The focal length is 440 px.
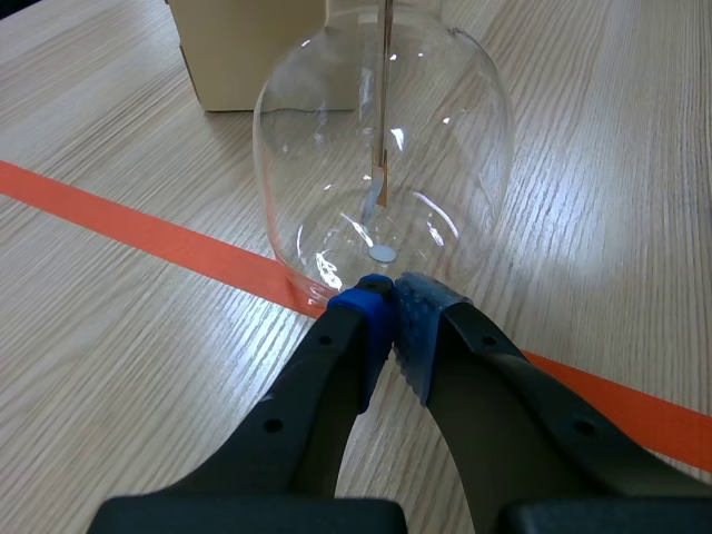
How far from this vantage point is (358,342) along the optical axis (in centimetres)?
9.8

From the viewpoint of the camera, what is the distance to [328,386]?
77 mm

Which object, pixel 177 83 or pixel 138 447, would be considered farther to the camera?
pixel 177 83

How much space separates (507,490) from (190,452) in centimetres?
11.2

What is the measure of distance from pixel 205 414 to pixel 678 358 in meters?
0.17

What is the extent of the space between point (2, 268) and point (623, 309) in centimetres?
27.2

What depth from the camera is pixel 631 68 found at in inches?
11.02

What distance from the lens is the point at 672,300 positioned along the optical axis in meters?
0.18

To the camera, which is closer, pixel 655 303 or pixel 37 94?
pixel 655 303

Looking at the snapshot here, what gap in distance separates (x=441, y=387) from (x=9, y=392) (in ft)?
0.54

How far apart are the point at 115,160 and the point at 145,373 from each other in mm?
139

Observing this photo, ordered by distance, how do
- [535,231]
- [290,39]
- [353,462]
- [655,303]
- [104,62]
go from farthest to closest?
[104,62]
[290,39]
[535,231]
[655,303]
[353,462]

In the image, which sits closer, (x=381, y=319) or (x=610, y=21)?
(x=381, y=319)

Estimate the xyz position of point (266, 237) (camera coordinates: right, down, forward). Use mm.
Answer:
(-44, -18, 204)

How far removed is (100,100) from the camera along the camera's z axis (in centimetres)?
28.0

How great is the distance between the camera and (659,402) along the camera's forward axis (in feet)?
0.50

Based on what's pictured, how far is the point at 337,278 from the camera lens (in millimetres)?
173

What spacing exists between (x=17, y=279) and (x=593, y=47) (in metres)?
0.37

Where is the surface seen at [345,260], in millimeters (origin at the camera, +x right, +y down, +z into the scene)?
(-6, -6, 174)

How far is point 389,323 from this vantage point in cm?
12.0

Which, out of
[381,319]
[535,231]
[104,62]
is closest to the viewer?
[381,319]

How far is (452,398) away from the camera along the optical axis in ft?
0.32

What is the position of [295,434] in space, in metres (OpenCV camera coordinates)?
(-0.010, 0.024, 0.065)
